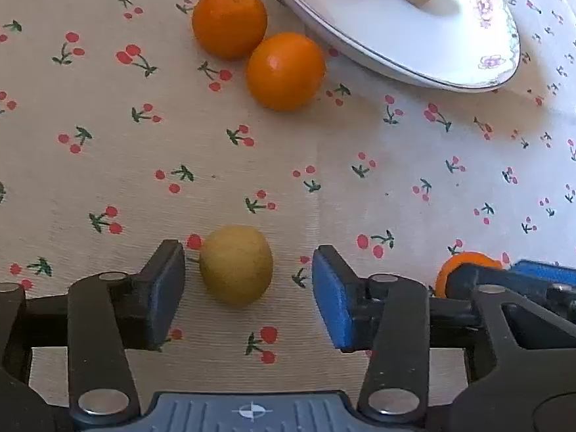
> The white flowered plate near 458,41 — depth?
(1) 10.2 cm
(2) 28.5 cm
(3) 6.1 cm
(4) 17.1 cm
2
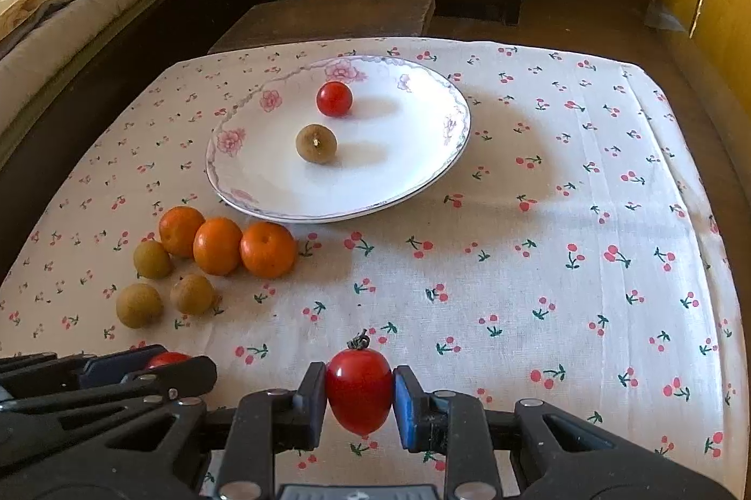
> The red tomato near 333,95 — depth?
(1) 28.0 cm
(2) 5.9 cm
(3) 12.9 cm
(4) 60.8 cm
1
